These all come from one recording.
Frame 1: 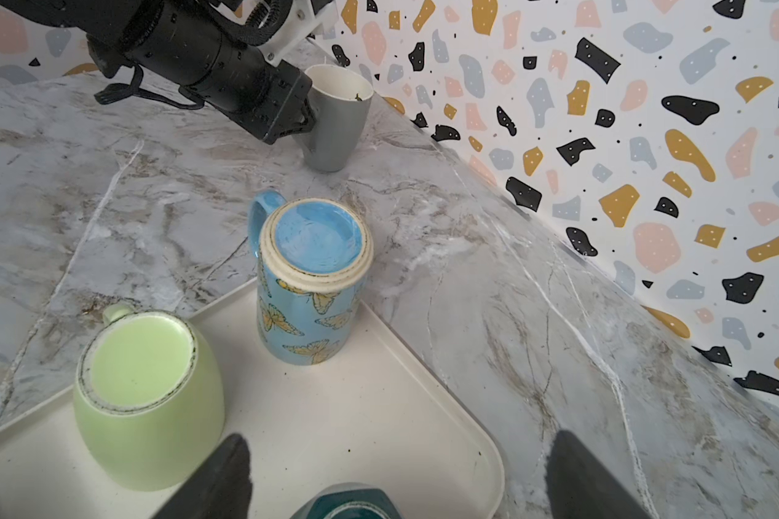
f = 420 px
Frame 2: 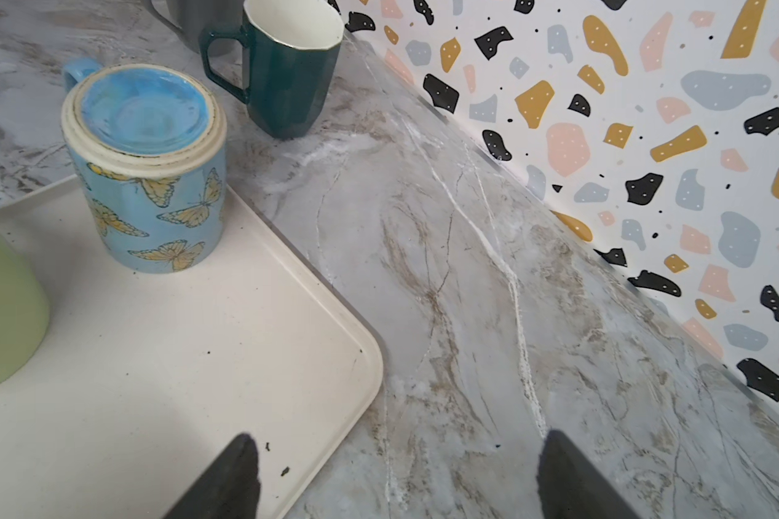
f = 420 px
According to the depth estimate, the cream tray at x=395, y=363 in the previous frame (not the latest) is 38 centimeters from the camera.
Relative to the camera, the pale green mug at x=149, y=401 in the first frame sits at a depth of 22 centimeters.
